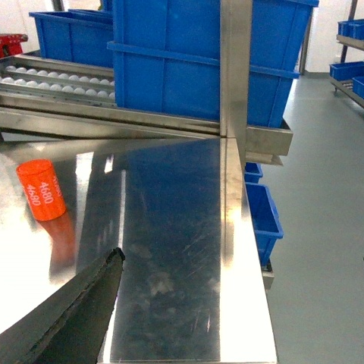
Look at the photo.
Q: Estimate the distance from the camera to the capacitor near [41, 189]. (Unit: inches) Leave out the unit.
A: 17.1
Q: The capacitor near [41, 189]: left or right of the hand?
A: left
